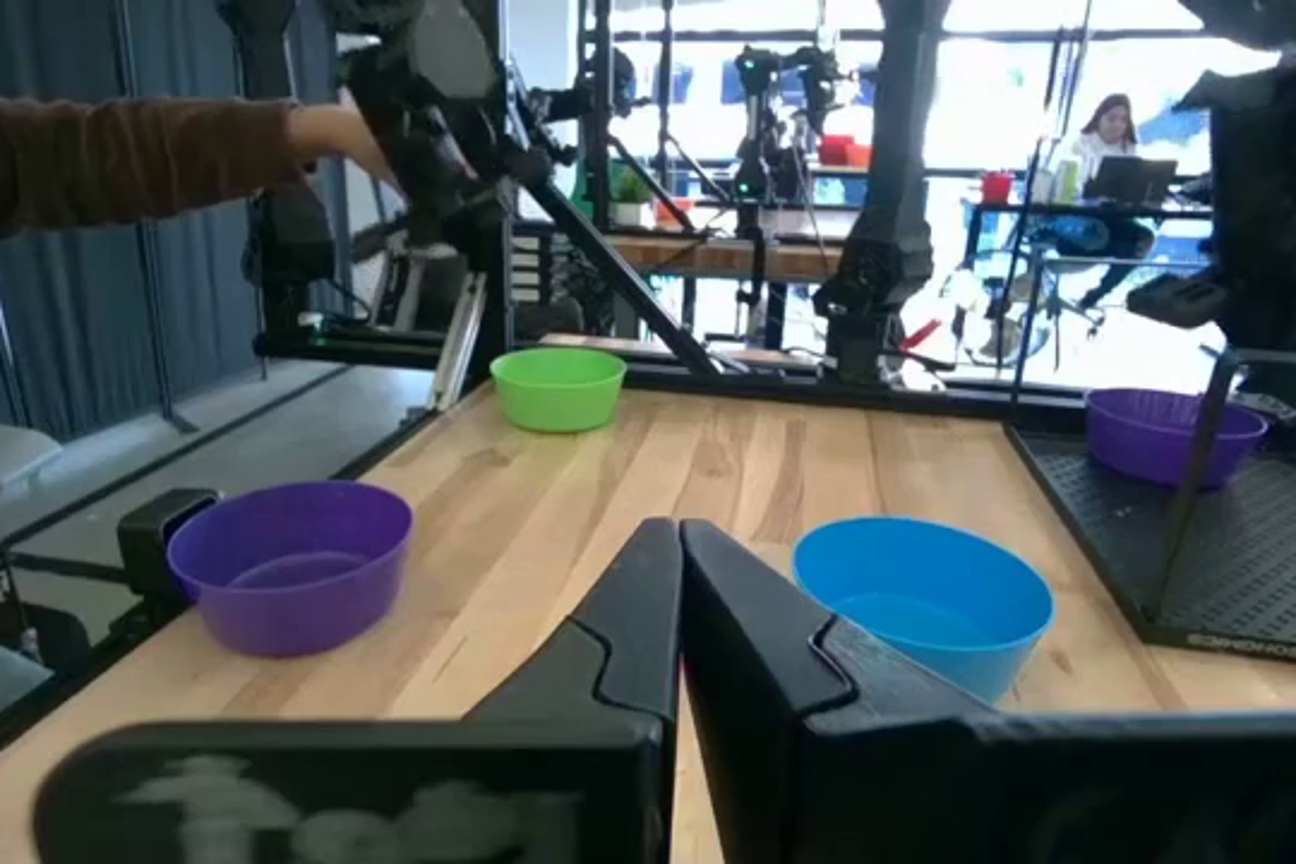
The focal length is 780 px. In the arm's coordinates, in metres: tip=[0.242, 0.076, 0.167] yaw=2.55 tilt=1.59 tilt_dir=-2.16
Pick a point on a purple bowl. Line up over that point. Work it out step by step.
Purple bowl: at (284, 560)
Going straight down, the gripper lands: below the image
Offset right in the image: about -0.208 m
Offset up in the image: about 0.301 m
Image right, in the arm's axes = (cos(yaw), sin(yaw)) = (cos(2.55), sin(2.55)) = (-0.830, 0.558)
Image up, in the arm's axes = (-sin(yaw), cos(yaw)) = (-0.558, -0.830)
Move = offset right * image right + offset up * image up = -0.208 * (-0.830, 0.558) + 0.301 * (-0.558, -0.830) = (0.005, -0.366) m
Target = tip + move = (0.242, 0.076) + (0.005, -0.366) = (0.247, -0.290) m
Distance to move = sqrt(0.005^2 + (-0.366)^2) = 0.366 m
Lined up before moving (within 0.02 m)? 0.366 >= 0.02, so no
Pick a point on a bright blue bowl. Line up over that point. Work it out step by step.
Bright blue bowl: at (930, 586)
Going straight down, the gripper lands: below the image
Offset right in the image: about 0.154 m
Offset up in the image: about 0.272 m
Image right, in the arm's axes = (cos(yaw), sin(yaw)) = (cos(2.55), sin(2.55)) = (-0.830, 0.558)
Image up, in the arm's axes = (-sin(yaw), cos(yaw)) = (-0.558, -0.830)
Move = offset right * image right + offset up * image up = 0.154 * (-0.830, 0.558) + 0.272 * (-0.558, -0.830) = (-0.280, -0.140) m
Target = tip + move = (0.242, 0.076) + (-0.280, -0.140) = (-0.038, -0.064) m
Distance to move = sqrt((-0.280)^2 + (-0.140)^2) = 0.313 m
Lined up before moving (within 0.02 m)? 0.313 >= 0.02, so no
